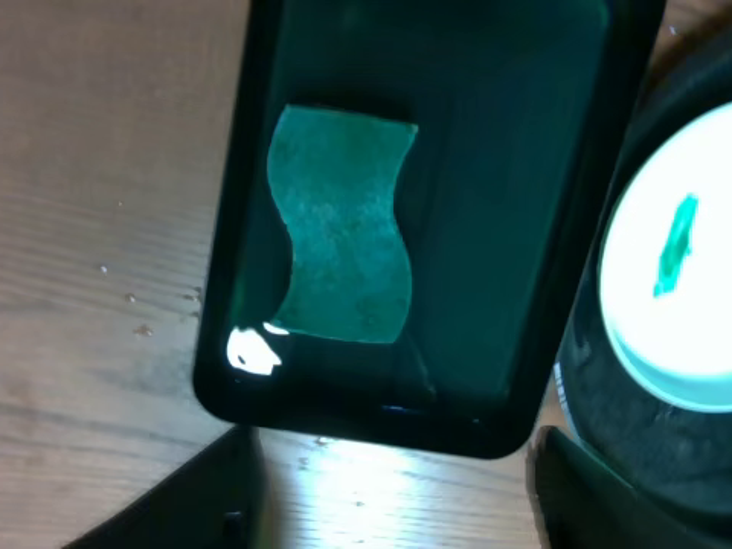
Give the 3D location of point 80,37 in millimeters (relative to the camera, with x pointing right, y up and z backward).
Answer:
(-141, 117, -253)

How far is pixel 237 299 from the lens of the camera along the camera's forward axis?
11.15 inches

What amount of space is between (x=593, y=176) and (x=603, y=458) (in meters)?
0.190

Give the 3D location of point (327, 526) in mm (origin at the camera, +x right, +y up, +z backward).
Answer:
(-25, -167, -328)

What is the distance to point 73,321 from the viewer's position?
285 mm

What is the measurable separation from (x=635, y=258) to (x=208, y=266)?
0.244 m

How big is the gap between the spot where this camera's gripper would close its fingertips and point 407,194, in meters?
0.199

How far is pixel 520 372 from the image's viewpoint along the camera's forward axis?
0.297 meters

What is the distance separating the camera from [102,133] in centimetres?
26.4

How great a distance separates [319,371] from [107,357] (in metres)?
0.120

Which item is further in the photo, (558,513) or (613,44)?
(613,44)

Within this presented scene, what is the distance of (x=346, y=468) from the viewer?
0.318 metres

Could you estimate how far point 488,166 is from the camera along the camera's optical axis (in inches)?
10.86

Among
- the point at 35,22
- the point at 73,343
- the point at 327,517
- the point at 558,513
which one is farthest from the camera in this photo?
the point at 327,517

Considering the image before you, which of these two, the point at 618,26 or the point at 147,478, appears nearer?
the point at 618,26

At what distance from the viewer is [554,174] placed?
0.279m

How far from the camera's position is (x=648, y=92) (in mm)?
271

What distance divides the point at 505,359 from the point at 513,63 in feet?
0.563

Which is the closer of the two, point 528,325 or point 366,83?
point 366,83

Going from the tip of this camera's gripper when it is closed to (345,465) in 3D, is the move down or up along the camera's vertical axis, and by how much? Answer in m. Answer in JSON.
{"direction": "down", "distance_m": 0.089}

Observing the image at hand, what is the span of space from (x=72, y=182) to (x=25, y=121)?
36 millimetres

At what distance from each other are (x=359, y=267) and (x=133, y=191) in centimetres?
12.8

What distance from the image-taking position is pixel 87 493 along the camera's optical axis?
12.24 inches

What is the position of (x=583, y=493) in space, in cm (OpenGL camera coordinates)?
(3.1, -3.1, -6.7)

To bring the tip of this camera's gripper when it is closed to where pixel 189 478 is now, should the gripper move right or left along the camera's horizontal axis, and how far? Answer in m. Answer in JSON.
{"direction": "left", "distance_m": 0.030}

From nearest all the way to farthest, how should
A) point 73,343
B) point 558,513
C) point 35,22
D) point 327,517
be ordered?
1. point 558,513
2. point 35,22
3. point 73,343
4. point 327,517

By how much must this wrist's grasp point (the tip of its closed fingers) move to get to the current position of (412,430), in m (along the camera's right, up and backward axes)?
(0.022, -0.058, -0.193)
